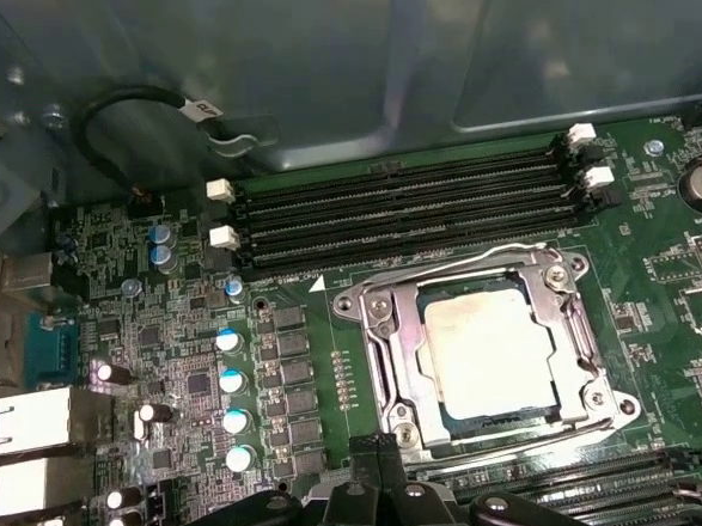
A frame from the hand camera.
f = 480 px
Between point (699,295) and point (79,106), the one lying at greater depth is point (699,295).
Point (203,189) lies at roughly 20 centimetres from the camera.
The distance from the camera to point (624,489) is 16 centimetres.
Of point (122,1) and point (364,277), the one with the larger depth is point (364,277).
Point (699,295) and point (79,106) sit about 23 centimetres from each other.
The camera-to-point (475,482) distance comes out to 16 centimetres.
